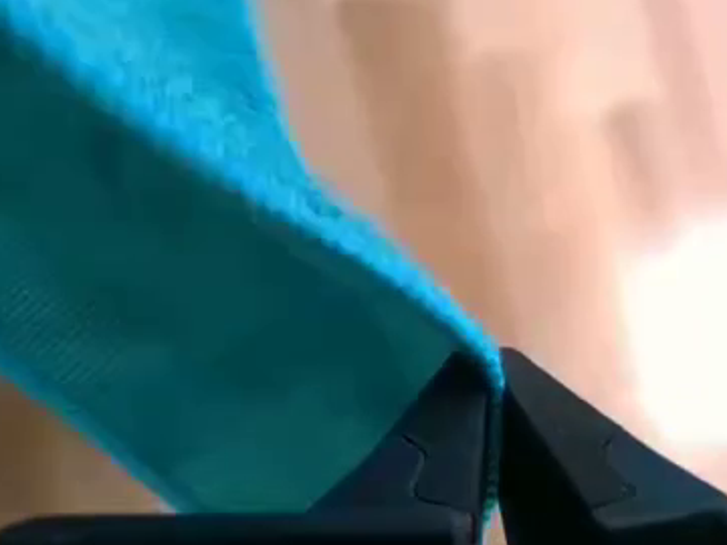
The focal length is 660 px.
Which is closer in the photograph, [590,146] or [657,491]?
[657,491]

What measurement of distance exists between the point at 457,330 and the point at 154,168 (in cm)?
7.4

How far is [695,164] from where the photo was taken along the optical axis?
244 mm

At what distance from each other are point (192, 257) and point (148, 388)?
0.095 feet

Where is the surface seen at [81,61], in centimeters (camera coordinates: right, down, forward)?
(-4.9, -3.7, 11.8)

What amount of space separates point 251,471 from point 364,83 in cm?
11.4

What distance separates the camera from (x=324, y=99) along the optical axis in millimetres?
187

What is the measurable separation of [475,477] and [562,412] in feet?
0.06

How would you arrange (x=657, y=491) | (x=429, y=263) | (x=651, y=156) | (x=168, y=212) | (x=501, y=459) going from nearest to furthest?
1. (x=657, y=491)
2. (x=501, y=459)
3. (x=168, y=212)
4. (x=429, y=263)
5. (x=651, y=156)

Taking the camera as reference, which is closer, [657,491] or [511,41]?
[657,491]

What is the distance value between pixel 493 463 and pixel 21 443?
0.353ft

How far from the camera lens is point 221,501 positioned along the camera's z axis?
13.7 centimetres

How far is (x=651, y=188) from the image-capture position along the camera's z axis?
23.2 centimetres

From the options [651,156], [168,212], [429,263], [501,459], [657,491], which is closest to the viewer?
[657,491]

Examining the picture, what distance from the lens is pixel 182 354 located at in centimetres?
13.9

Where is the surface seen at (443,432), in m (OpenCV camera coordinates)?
(0.009, 0.018, 0.074)

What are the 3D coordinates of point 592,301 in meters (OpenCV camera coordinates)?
(0.076, 0.010, 0.213)

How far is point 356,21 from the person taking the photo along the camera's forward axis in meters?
0.20

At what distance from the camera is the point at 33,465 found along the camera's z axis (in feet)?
0.48

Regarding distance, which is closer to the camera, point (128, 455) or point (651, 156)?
point (128, 455)

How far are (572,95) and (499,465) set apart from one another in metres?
0.17

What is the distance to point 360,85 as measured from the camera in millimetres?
192

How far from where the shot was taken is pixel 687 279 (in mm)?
232
